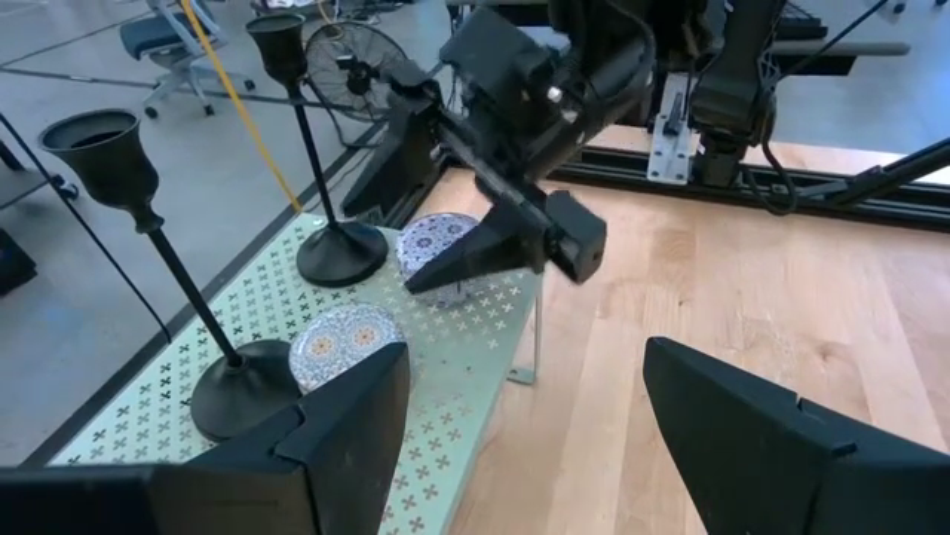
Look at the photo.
1. How far must the arm move sideways so the gripper is aligned with the patterned round tin located at x=354, y=327 (millimetres)?
left: 81
2. Along the approach direction, how far is the patterned round tin located at x=354, y=327 past the fingertips (millimetres)? Digits only.
145
